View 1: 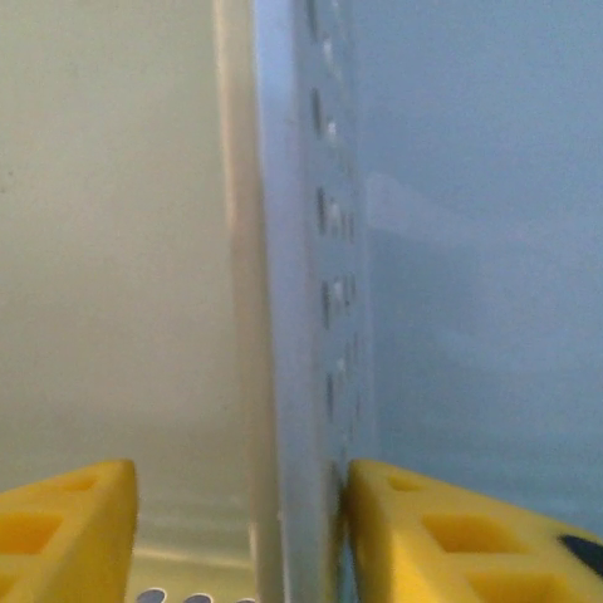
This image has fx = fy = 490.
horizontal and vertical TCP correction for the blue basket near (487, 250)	right by 68 millimeters; up by 25 millimeters
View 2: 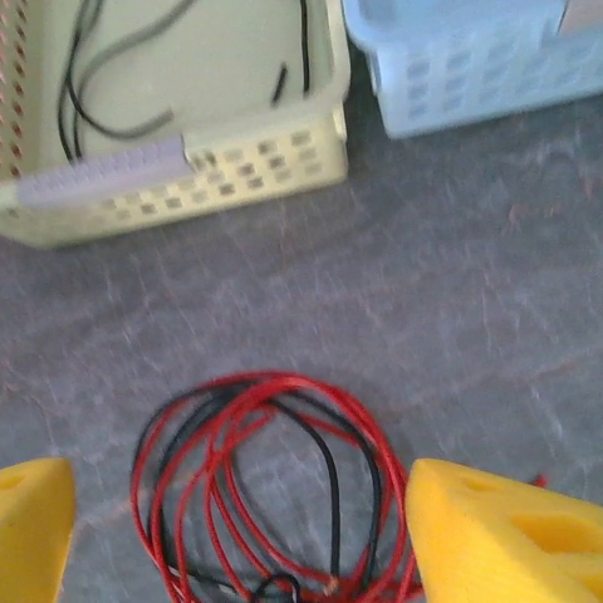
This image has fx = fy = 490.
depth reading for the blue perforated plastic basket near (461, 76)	189 millimeters
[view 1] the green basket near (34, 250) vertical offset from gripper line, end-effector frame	up by 13 millimeters
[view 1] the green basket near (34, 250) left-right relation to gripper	left
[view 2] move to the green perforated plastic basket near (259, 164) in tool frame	right by 8 millimeters; up by 30 millimeters; forward by 155 millimeters
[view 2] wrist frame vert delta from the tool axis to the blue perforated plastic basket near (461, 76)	up by 67 millimeters
